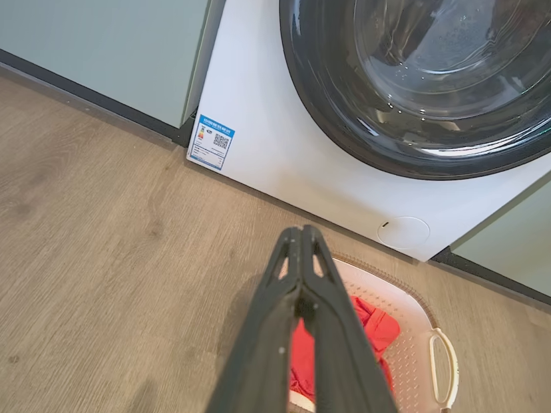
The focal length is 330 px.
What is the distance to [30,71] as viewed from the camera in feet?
2.11

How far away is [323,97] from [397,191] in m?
0.25

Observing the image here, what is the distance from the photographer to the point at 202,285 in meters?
0.57

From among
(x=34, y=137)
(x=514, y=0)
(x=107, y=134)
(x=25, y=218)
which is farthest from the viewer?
(x=107, y=134)

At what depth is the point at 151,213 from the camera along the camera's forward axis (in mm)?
618

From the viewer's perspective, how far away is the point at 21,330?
0.44 metres

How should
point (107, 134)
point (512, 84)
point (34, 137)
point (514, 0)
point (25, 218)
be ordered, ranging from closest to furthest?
point (514, 0)
point (512, 84)
point (25, 218)
point (34, 137)
point (107, 134)

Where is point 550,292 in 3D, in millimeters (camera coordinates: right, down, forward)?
(728, 230, 789)

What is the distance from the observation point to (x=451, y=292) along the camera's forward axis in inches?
30.76

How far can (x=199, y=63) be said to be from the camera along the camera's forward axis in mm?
537

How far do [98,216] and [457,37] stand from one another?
63.0 centimetres

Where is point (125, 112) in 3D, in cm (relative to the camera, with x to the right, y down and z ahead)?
(-29.2, -18.4, 66.0)

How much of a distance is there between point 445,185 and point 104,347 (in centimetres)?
60.6

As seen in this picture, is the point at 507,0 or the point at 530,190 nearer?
the point at 507,0

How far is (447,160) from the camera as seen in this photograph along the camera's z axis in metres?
0.51

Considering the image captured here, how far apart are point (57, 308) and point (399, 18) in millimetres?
621

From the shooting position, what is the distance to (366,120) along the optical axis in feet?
1.66

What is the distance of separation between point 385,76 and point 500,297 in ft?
2.41

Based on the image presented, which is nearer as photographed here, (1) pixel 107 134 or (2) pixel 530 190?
(2) pixel 530 190

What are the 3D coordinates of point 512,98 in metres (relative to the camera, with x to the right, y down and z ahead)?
(0.354, -0.161, 0.444)

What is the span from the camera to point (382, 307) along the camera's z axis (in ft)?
1.81

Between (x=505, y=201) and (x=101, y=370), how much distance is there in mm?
719
